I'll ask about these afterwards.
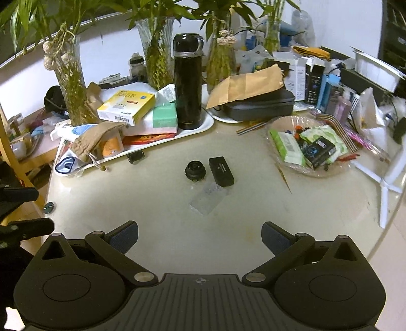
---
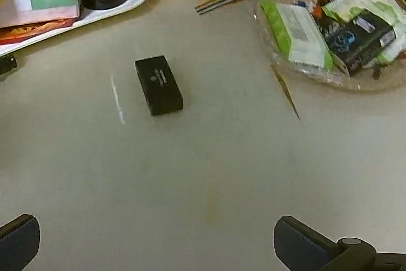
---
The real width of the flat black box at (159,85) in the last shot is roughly 1.3 in.
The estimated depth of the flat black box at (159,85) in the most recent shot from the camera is 13.6 in.
